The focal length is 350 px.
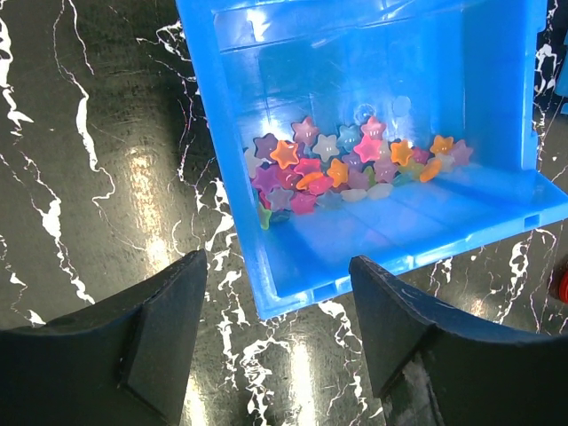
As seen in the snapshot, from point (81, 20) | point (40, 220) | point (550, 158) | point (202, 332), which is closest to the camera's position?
point (81, 20)

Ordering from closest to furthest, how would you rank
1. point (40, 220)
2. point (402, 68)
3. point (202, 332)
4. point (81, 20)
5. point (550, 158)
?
point (81, 20) < point (40, 220) < point (402, 68) < point (202, 332) < point (550, 158)

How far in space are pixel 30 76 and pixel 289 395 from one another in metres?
0.340

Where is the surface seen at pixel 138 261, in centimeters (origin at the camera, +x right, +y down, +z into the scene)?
(-11.3, 3.5, 26.6)

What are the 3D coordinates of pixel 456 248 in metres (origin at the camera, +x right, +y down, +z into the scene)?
(0.099, 0.018, 0.198)

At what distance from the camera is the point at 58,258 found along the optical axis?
25.0 cm

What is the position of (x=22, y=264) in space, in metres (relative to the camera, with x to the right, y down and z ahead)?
(-0.188, 0.034, 0.244)

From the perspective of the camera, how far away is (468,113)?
290mm

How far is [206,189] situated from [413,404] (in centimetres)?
21.1

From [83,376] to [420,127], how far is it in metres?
0.292

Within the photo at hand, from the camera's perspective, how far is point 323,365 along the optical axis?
346mm

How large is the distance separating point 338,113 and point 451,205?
0.353 feet

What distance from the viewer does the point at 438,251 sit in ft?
0.641

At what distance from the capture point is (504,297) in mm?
385

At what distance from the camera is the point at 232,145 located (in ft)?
0.486

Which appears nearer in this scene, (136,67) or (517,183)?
(136,67)

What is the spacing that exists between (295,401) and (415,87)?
317 mm

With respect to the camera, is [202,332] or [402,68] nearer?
[402,68]

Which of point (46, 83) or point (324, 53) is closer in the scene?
point (46, 83)

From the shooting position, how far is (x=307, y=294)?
0.181 meters

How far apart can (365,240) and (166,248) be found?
0.151m

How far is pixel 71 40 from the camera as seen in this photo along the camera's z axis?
214 millimetres

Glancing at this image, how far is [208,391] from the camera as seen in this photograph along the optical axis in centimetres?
31.9
